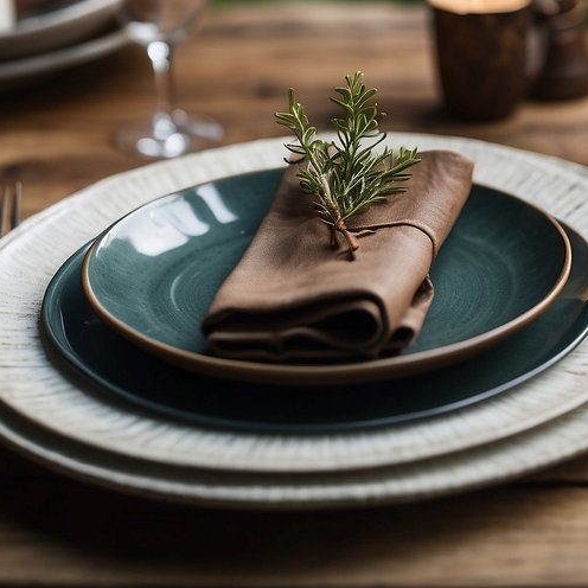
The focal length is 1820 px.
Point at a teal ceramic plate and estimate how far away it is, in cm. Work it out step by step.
Position in the image: (313, 400)
Edge pixels: (71, 365), (585, 336)
Apparent size = √((585 - 71)² + (365 - 336)²) = 515 px
Actual size ≈ 19.3 cm
Depth = focal length × actual size / apparent size = 1820 × 19.3 / 515 = 68.2 cm
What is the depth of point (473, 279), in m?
0.743
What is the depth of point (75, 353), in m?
0.692
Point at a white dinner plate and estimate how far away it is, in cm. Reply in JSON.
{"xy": [420, 471], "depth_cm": 64.0}
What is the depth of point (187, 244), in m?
0.769
